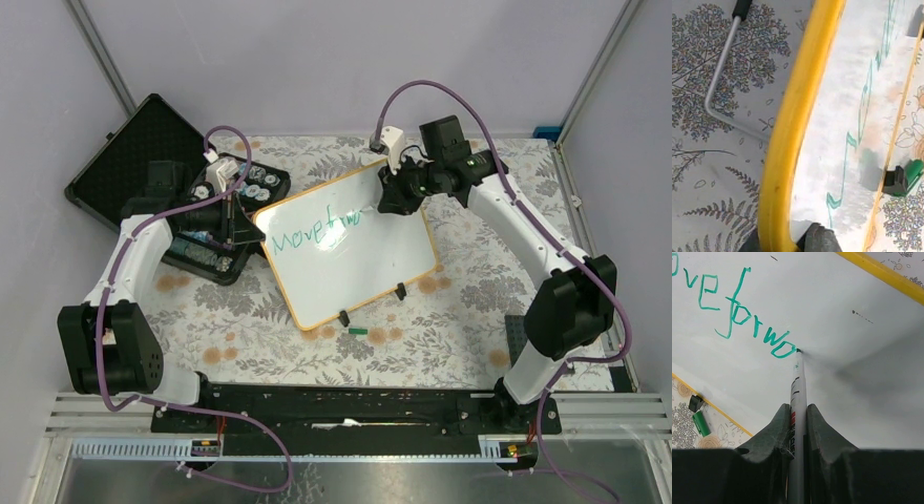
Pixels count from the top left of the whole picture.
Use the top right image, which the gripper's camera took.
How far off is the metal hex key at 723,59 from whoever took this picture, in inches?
13.7 inches
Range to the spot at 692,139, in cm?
32.5 centimeters
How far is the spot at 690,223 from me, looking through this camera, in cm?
31.5 centimeters
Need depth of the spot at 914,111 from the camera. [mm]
446 millimeters
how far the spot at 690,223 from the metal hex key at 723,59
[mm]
116 millimeters
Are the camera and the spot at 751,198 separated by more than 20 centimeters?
yes
